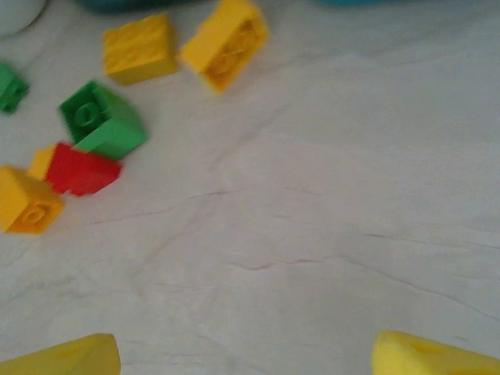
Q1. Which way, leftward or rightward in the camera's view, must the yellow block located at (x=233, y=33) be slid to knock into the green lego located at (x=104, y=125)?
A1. leftward

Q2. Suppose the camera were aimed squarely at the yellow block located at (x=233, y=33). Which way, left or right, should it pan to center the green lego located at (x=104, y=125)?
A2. left

